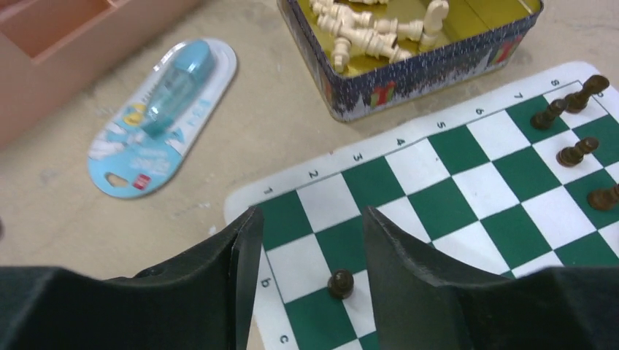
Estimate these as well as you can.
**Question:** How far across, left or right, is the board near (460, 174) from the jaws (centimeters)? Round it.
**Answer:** Right by 11 centimeters

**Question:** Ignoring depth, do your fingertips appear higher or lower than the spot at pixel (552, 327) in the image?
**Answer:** Higher

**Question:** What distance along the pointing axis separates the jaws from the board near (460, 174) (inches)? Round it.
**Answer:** 3 inches

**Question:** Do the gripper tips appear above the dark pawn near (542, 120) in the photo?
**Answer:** No

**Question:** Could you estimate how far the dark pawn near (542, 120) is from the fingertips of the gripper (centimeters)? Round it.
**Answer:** 21 centimeters

